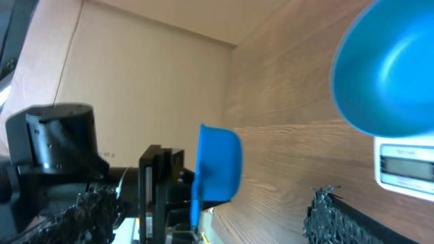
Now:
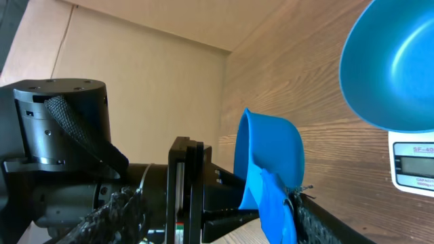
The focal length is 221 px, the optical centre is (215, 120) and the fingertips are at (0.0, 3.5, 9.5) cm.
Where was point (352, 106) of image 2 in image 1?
[342, 111]
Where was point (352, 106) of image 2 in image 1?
[343, 111]
